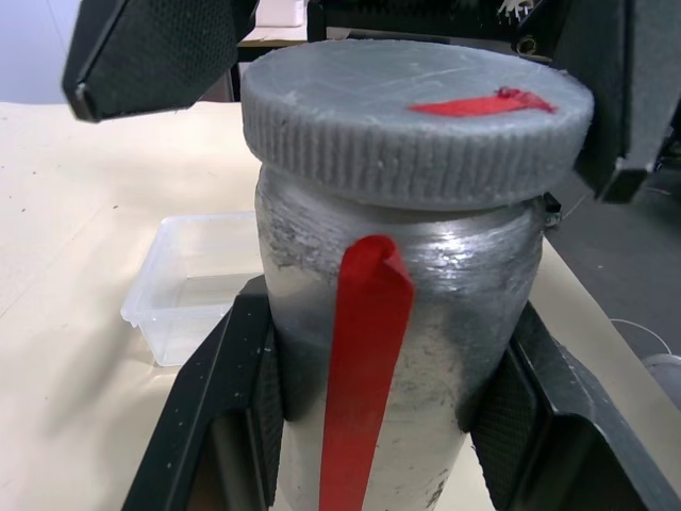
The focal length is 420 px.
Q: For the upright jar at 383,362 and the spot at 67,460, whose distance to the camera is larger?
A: spot at 67,460
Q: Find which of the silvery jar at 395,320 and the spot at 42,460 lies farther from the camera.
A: spot at 42,460
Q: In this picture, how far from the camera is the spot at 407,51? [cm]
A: 7.4
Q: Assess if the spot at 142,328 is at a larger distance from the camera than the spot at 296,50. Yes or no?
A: Yes.
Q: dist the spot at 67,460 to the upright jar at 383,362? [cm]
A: 20.5
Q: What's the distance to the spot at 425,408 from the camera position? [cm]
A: 6.5
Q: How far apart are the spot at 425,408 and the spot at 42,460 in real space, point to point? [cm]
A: 21.1
